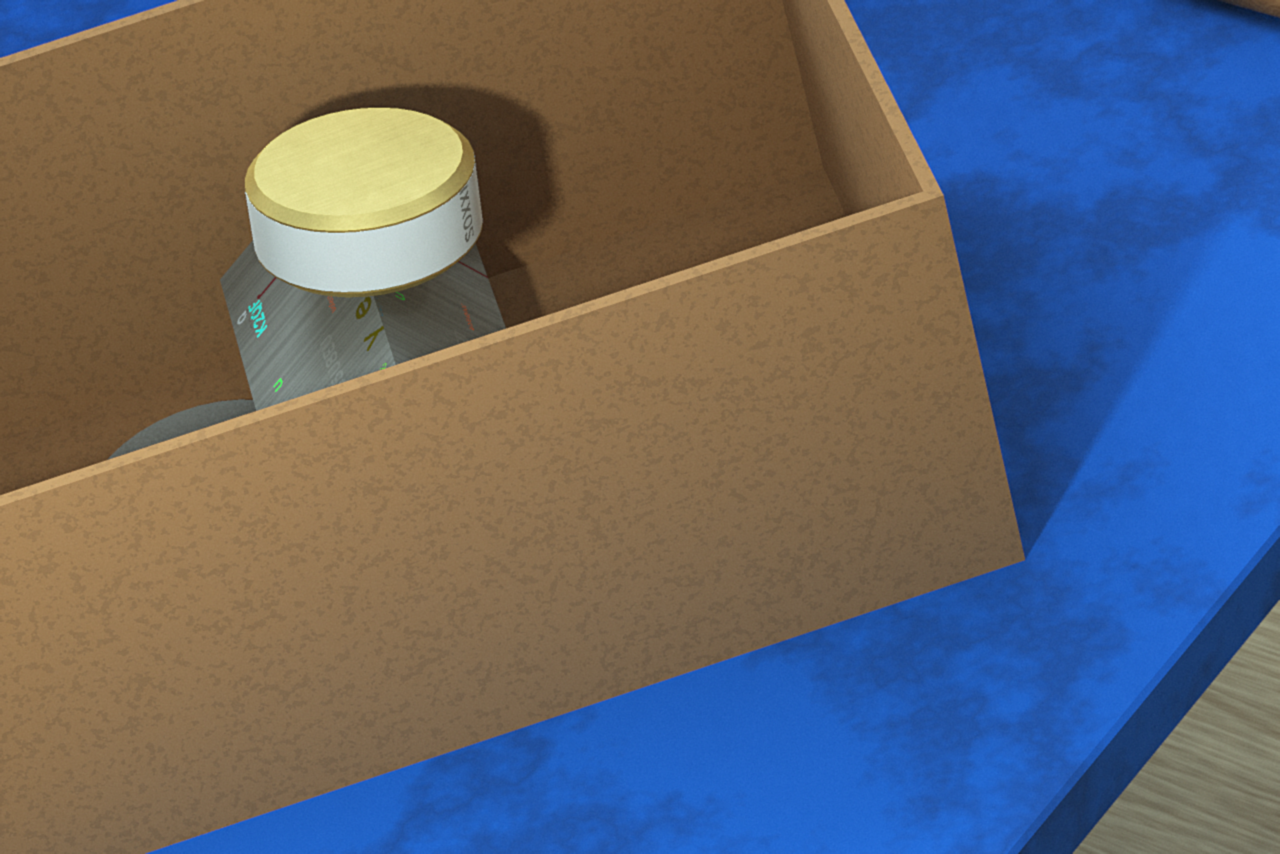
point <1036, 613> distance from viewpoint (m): 1.58
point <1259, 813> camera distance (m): 2.50
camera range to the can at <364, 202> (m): 1.61
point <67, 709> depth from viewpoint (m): 1.54
